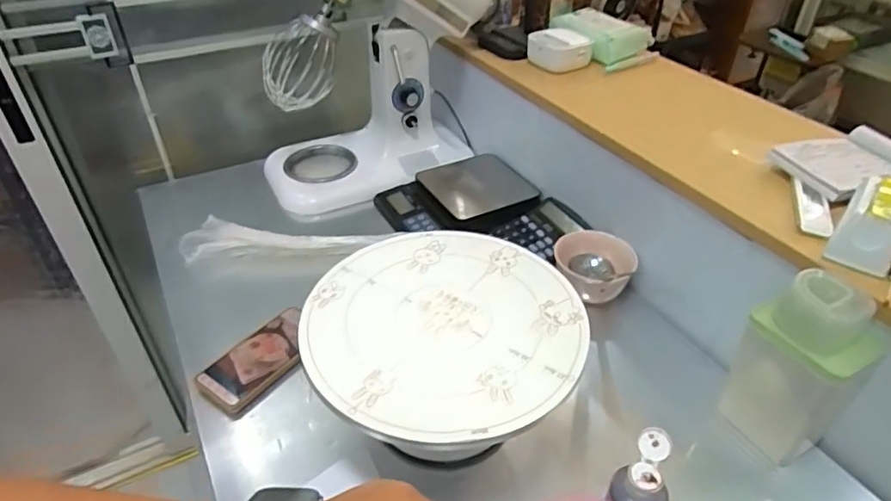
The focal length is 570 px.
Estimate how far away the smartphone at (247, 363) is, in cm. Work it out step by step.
Edges: (199, 390), (299, 311)
Physical span parallel to the image plane: about 16.2 cm
Span in pixels = sqrt((299 - 199)^2 + (390 - 311)^2) = 127 px
Distance from the camera = focal length * physical span / span in pixels = 570 * 16.2 / 127 = 72.7 cm
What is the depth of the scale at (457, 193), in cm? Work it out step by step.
Edges: (387, 222), (528, 180)
Physical span parallel to the image plane: about 25.4 cm
Span in pixels = sqrt((528 - 387)^2 + (222 - 180)^2) = 147 px
Distance from the camera = focal length * physical span / span in pixels = 570 * 25.4 / 147 = 98.5 cm
